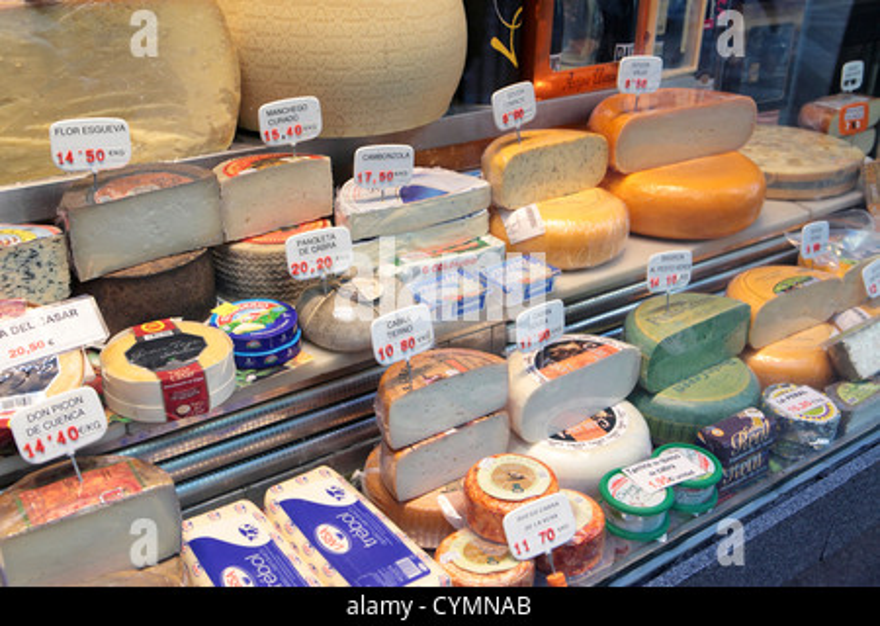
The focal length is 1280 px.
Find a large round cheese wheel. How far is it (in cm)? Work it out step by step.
Pixel: (693, 196)
Endpoints: (609, 190), (763, 192)
Size in pixels = sqrt((763 - 609)^2 + (192 - 190)^2) = 154 px
Actual size ≈ 22.3 cm
Depth = focal length * actual size / size in pixels = 1280 * 22.3 / 154 = 185.4 cm
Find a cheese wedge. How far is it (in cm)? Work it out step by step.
Pixel: (671, 126)
Endpoints: (589, 130), (755, 118)
Size in pixels = sqrt((755 - 589)^2 + (130 - 118)^2) = 166 px
Actual size ≈ 24.8 cm
Depth = focal length * actual size / size in pixels = 1280 * 24.8 / 166 = 191.2 cm
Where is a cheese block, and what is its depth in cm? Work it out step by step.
Pixel: (347, 535)
Endpoints: (270, 488), (448, 585)
Size in pixels = sqrt((448 - 270)^2 + (585 - 488)^2) = 203 px
Actual size ≈ 23.1 cm
Depth = focal length * actual size / size in pixels = 1280 * 23.1 / 203 = 145.7 cm
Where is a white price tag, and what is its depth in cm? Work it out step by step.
Pixel: (59, 425)
Endpoints: (16, 443), (102, 407)
Size in pixels = sqrt((102 - 16)^2 + (443 - 407)^2) = 93 px
Actual size ≈ 9.7 cm
Depth = focal length * actual size / size in pixels = 1280 * 9.7 / 93 = 133.5 cm
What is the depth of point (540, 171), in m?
1.785
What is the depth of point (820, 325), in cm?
185.8
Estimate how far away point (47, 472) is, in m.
1.378
